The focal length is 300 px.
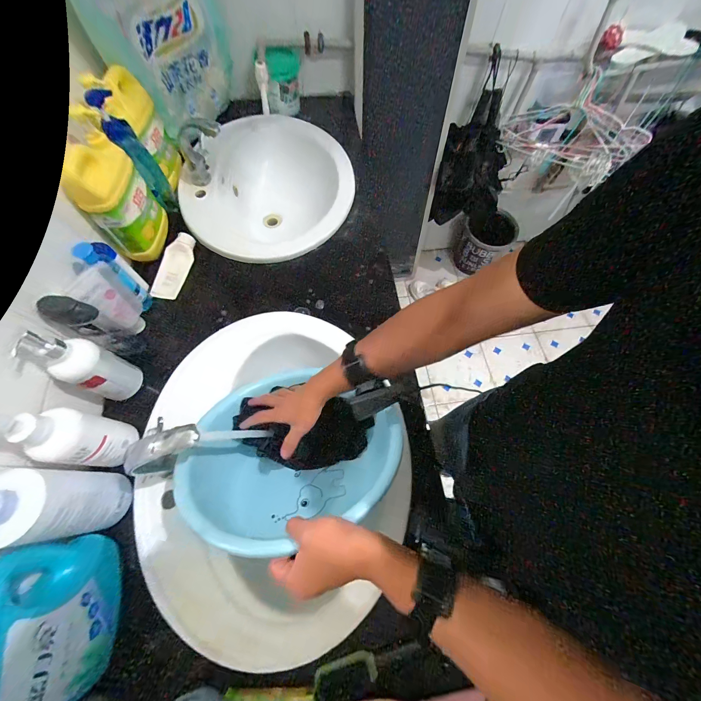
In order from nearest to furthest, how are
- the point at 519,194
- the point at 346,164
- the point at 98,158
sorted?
the point at 98,158
the point at 346,164
the point at 519,194

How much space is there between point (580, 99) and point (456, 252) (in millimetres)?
749

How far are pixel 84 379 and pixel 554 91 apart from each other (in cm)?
155.1

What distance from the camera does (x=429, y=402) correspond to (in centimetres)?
137.2

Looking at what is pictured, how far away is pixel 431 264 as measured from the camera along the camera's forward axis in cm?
166.4

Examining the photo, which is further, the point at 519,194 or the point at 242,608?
the point at 519,194

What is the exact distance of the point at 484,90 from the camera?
3.292 feet

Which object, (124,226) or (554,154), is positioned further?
(554,154)

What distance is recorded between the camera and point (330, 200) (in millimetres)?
941

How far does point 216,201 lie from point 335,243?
0.367 meters

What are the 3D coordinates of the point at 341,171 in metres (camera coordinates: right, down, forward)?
(-0.027, -0.545, 0.904)

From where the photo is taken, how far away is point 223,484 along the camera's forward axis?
1.587 feet

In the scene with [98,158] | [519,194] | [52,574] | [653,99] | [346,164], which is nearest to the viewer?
[52,574]

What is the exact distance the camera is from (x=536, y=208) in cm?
159.7

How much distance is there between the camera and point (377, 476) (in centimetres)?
49.3

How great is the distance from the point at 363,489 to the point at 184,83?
104.2 cm

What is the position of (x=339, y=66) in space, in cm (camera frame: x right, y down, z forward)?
(-3.4, -85.6, 89.4)

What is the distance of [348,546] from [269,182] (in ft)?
3.063

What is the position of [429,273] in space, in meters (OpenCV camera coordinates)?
(0.441, -0.430, 1.653)

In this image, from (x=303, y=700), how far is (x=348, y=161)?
3.728ft

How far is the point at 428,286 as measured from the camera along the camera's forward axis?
60.81 inches

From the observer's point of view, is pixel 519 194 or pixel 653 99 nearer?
pixel 653 99

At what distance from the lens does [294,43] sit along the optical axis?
0.827 metres
